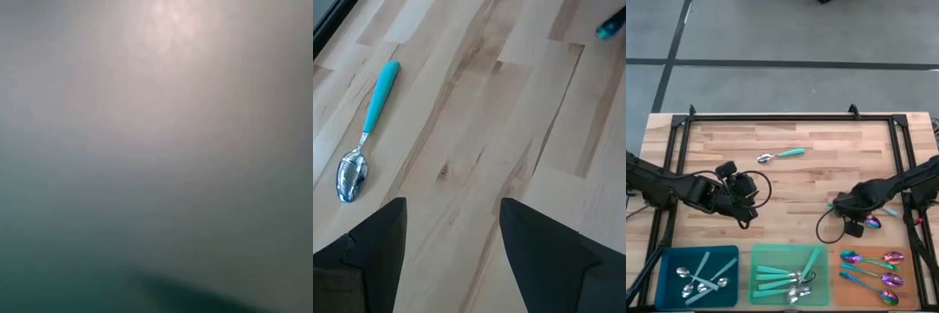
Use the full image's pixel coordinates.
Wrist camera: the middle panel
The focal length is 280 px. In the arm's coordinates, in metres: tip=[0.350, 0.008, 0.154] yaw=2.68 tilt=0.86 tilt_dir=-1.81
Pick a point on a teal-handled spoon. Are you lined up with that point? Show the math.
Teal-handled spoon: at (369, 131)
Where the gripper would land if lowered vertically: (486, 264)
Offset right in the image ~ -0.124 m
Offset up in the image ~ 0.155 m
Image right, in the arm's axes = (cos(yaw), sin(yaw)) = (cos(2.68), sin(2.68)) = (-0.895, 0.445)
Image up, in the arm's axes = (-sin(yaw), cos(yaw)) = (-0.445, -0.895)
Move = offset right * image right + offset up * image up = -0.124 * (-0.895, 0.445) + 0.155 * (-0.445, -0.895) = (0.042, -0.194) m
Target = tip + move = (0.350, 0.008) + (0.042, -0.194) = (0.392, -0.186) m
Distance to move = sqrt(0.042**2 + (-0.194)**2) = 0.198 m
Lined up (within 0.02 m)? 0.198 >= 0.02, so no
